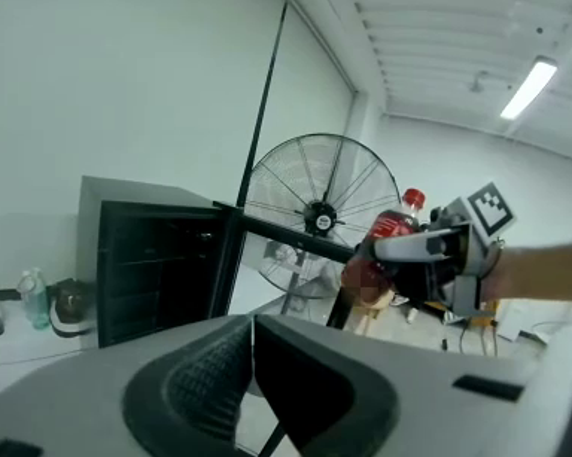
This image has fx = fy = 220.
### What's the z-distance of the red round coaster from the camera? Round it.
This image doesn't seem to have a red round coaster in it.

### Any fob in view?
Nope

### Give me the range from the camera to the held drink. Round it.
27 centimetres

